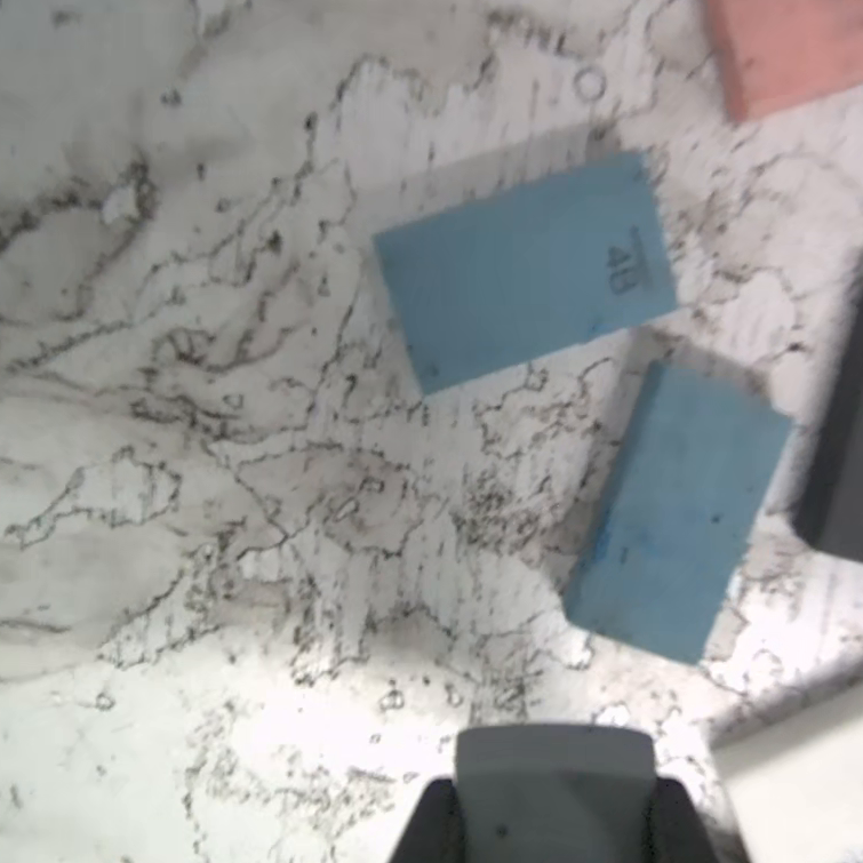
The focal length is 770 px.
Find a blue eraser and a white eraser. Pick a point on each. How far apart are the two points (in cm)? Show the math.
Blue eraser: pixel (540, 266), depth ≈ 11.8 cm
White eraser: pixel (860, 766), depth ≈ 13.5 cm
Gap in the image plane ≈ 9.8 cm
Depth gap = 13.5 - 11.8 = 1.7 cm
Distance = √(gap in the image plane² + depth gap²) = √(9.8² + 1.7²) = 9.9 cm
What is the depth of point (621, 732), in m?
0.084
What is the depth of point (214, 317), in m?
0.121
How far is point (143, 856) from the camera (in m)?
0.133
